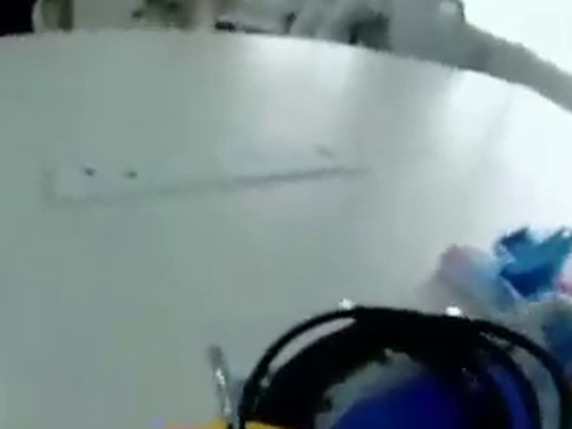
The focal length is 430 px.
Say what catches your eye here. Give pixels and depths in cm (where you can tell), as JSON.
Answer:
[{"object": "cable", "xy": [409, 358]}, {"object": "flush panel", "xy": [191, 174], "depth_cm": 33.7}]

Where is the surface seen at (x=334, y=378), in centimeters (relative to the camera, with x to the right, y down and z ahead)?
(1.9, 6.0, 15.1)

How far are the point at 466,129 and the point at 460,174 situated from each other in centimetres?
23.5

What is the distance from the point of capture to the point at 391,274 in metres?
0.288

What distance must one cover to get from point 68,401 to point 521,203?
1.650ft

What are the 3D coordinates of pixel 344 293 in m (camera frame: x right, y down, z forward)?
(0.036, 0.048, 0.262)

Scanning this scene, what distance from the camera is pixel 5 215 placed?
0.242m

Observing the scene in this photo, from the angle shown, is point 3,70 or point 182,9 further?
point 182,9

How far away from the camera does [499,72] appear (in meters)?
2.184

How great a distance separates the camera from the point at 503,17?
2.124 metres

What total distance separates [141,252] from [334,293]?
119 mm

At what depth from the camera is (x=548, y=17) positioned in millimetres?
1887

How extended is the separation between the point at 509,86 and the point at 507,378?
164.9 cm

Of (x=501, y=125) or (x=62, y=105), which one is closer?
(x=62, y=105)

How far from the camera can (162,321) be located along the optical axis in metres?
0.208

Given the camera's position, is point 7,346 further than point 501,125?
No

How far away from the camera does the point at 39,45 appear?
60.8 cm

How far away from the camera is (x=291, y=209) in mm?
328
